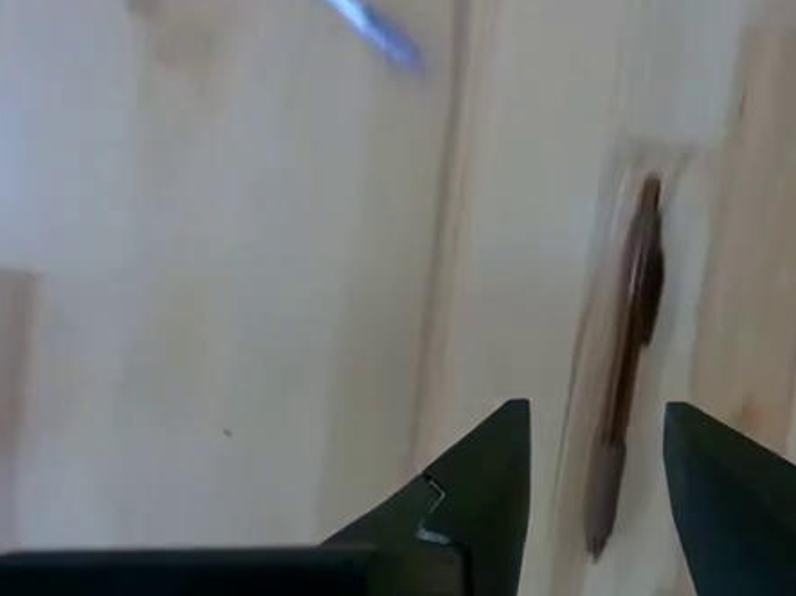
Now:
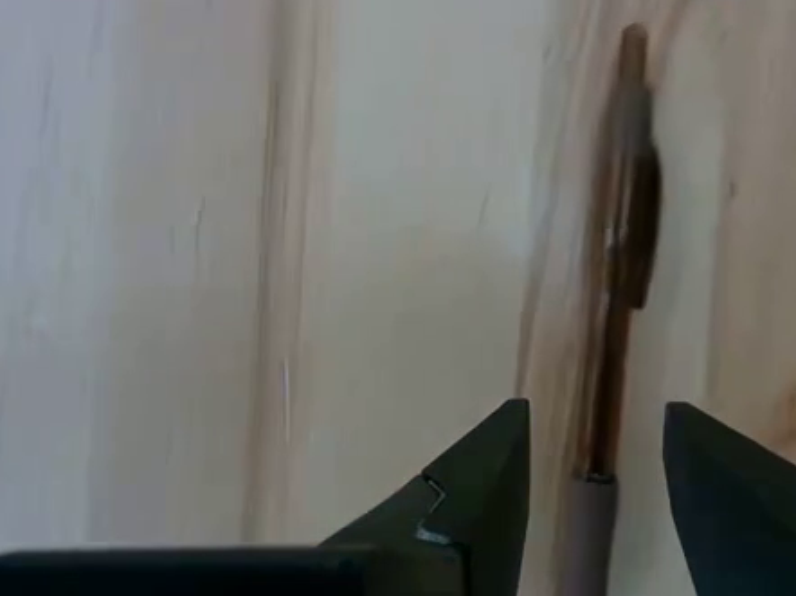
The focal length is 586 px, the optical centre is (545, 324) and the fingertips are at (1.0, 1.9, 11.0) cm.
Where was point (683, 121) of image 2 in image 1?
[682, 230]
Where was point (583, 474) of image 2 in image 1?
[606, 441]
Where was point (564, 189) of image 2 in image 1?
[604, 269]
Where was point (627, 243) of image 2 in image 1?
[640, 305]
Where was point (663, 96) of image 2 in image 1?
[670, 215]
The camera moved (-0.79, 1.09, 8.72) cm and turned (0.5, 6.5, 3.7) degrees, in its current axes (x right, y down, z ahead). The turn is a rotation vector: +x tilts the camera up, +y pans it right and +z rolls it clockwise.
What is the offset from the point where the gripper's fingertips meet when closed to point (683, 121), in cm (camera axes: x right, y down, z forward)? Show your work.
Same point in image 1: (682, 230)
Lens distortion: small
Without the rotation = (682, 230) rotated by (-0.5, -6.5, -3.7) degrees = (607, 231)
Shift in y = 231 - 121 = 110 px
Pixels from centre = 231 - 324 = -93 px
Depth = (focal length × move down - pixels from centre × move ahead) / shift = (586 × 1.09 - (-93) × 8.72) / 110 = (638.74 - (-810.96)) / 110 = 1449.7 / 110 = 13.2 cm
Right of the camera = (x - centre x) × depth / focal length = (683 - 545) × 13.2 / 586 = 3.1 cm
Down from the camera = (y - centre y) × depth / focal length = (121 - 324) × 13.2 / 586 = -4.6 cm
From the fingertips = (right, down, depth) - fingertips = (3.1, -4.6, 13.2) - (1.0, 1.9, 11.0) = (2.1, -6.5, 2.2) cm
Between the fingers? no
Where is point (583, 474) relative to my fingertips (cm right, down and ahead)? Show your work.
Same point in image 1: (606, 441)
Lens distortion: small
Without the rotation = (606, 441) rotated by (-0.5, -6.5, -3.7) degrees = (547, 444)
Shift in x = 547 - 583 = -36 px
Pixels from centre = 547 - 545 = 2 px
Depth = (focal length × move right - pixels from centre × move ahead) / shift = (586 × (-0.79) - 2 × 8.72) / (-36) = (-462.94 - 17.44) / (-36) = -480.38 / (-36) = 13.3 cm
Right of the camera = (x - centre x) × depth / focal length = (583 - 545) × 13.3 / 586 = 0.9 cm
Down from the camera = (y - centre y) × depth / focal length = (474 - 324) × 13.3 / 586 = 3.4 cm
From the fingertips = (right, down, depth) - fingertips = (0.9, 3.4, 13.3) - (1.0, 1.9, 11.0) = (-0.1, 1.5, 2.3) cm
Between the fingers? no
